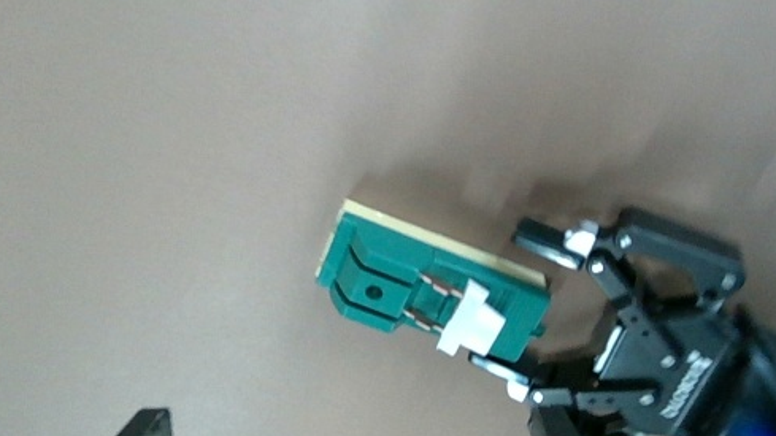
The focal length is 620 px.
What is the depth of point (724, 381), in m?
0.29
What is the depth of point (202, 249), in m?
0.35
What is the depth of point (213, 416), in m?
0.40
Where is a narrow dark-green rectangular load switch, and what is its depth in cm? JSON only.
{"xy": [391, 273], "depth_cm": 29.5}
